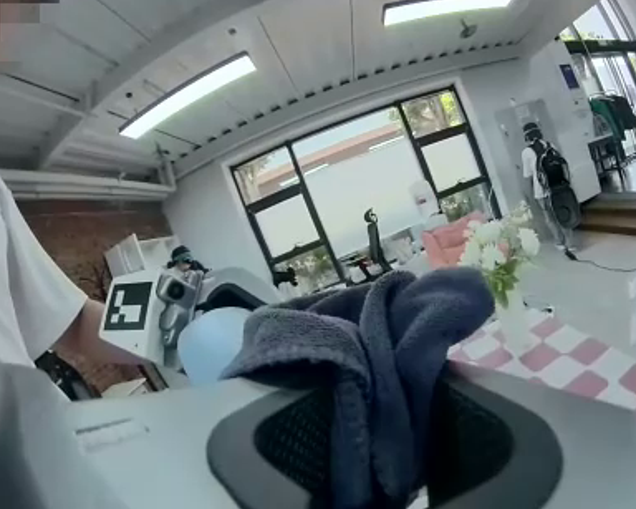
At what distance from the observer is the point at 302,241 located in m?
3.751

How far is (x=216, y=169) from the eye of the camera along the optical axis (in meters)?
3.552

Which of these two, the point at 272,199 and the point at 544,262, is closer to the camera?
the point at 544,262

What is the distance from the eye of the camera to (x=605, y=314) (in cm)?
96.0

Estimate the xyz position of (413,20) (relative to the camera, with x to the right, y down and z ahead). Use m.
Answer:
(0.819, -2.408, 1.832)

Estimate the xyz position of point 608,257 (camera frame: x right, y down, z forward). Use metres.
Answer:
(2.586, 0.091, 1.316)

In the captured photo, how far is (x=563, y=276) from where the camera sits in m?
1.562

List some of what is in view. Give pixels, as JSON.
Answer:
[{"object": "plate", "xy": [209, 345]}, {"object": "cloth", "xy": [365, 402]}]

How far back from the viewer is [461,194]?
123.49 inches

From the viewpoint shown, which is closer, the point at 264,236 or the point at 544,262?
the point at 544,262

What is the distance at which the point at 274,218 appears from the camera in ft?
12.386

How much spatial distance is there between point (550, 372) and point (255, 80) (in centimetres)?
312.5

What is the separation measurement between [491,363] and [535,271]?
7.378ft

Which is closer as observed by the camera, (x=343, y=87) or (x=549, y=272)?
(x=549, y=272)

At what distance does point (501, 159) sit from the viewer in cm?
264.9

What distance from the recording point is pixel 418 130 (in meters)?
3.099

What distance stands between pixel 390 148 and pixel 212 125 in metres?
2.379

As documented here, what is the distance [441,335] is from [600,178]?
187.03 inches
